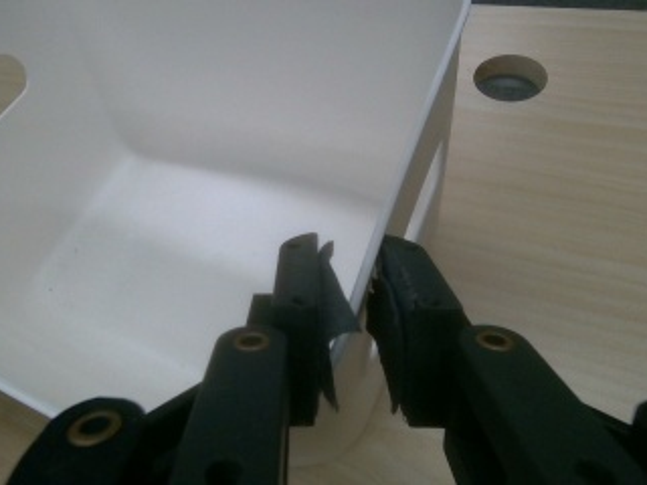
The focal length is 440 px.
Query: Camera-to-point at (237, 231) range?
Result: 10.8 inches
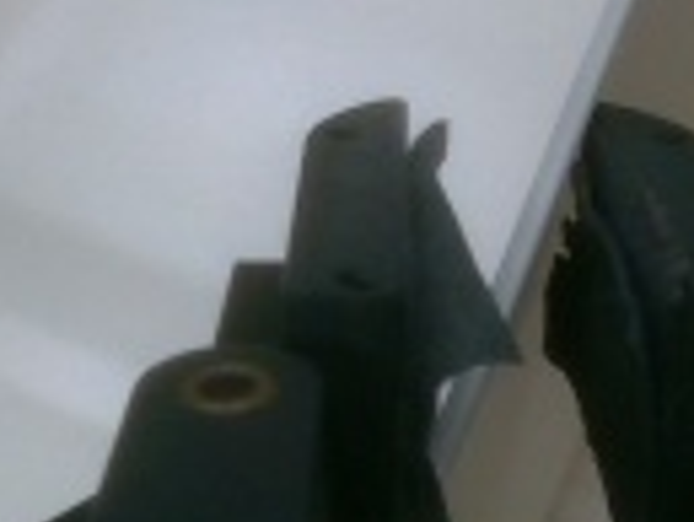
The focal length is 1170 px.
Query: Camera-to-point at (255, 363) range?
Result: 2.9 inches
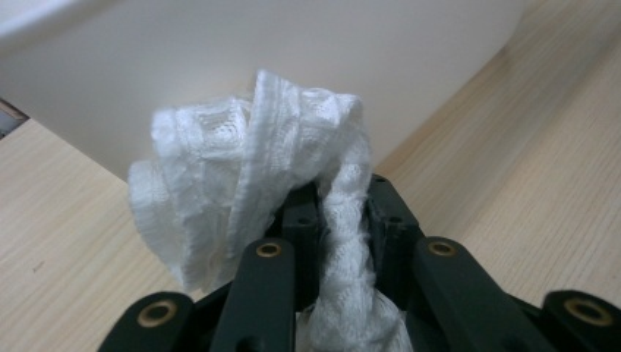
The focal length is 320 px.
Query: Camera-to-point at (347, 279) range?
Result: 3.0 inches
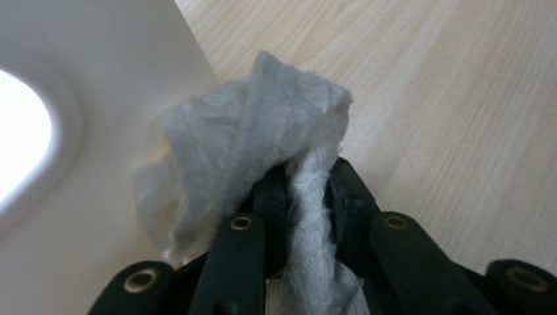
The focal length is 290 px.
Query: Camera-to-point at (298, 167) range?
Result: 3.5 inches
